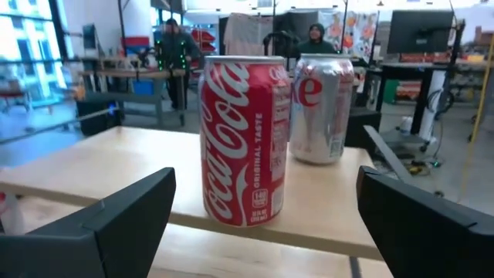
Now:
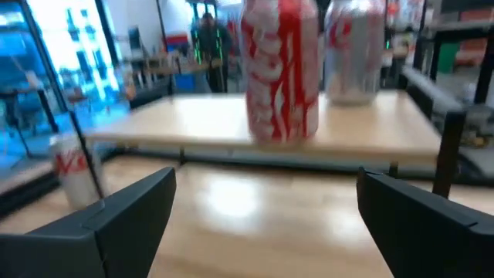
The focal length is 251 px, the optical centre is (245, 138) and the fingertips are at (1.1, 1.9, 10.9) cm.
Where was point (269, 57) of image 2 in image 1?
[233, 134]
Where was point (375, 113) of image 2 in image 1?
[340, 176]
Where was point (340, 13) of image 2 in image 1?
[311, 72]
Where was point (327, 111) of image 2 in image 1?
[290, 168]
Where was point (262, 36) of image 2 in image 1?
[226, 109]
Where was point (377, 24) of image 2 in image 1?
[346, 89]
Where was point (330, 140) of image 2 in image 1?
[295, 224]
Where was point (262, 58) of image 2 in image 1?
[225, 133]
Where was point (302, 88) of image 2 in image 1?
[269, 169]
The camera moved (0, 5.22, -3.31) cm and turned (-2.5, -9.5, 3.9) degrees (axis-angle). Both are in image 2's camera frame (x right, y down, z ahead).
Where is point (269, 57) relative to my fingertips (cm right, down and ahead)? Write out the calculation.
Same point in image 1: (233, 134)
Lens distortion: small
With the camera's turn undone = (233, 134) rotated by (2.5, 9.5, -3.9) degrees = (274, 122)
Parallax in y = 122 - 57 = 65 px
Pixels from centre = 122 - 138 = -16 px
Depth = (focal length * move down - pixels from centre * move ahead) / parallax = (251 * 5.22 - (-16) * (-3.31)) / 65 = (1310.22 - 52.96) / 65 = 1257.26 / 65 = 19.3 cm
Right of the camera = (x - centre x) * depth / focal length = (269 - 245) * 19.3 / 251 = 1.8 cm
Down from the camera = (y - centre y) * depth / focal length = (57 - 138) * 19.3 / 251 = -6.2 cm
From the fingertips = (right, down, depth) - fingertips = (1.8, -6.2, 19.3) - (1.1, 1.9, 10.9) = (0.7, -8.1, 8.4) cm
Between the fingers? no
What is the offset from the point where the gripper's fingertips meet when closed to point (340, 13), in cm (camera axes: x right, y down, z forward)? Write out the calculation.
Same point in image 1: (311, 72)
Lens distortion: small
With the camera's turn undone = (311, 72) rotated by (2.5, 9.5, -3.9) degrees = (354, 50)
Parallax in y = 50 - 13 = 37 px
Pixels from centre = 50 - 138 = -88 px
Depth = (focal length * move down - pixels from centre * move ahead) / parallax = (251 * 5.22 - (-88) * (-3.31)) / 37 = (1310.22 - 291.28) / 37 = 1018.94 / 37 = 27.5 cm
Right of the camera ≈ 10.6 cm
Down from the camera ≈ -13.8 cm
From the fingertips = (right, down, depth) - fingertips = (10.6, -13.8, 27.5) - (1.1, 1.9, 10.9) = (9.5, -15.7, 16.6) cm
Between the fingers? no
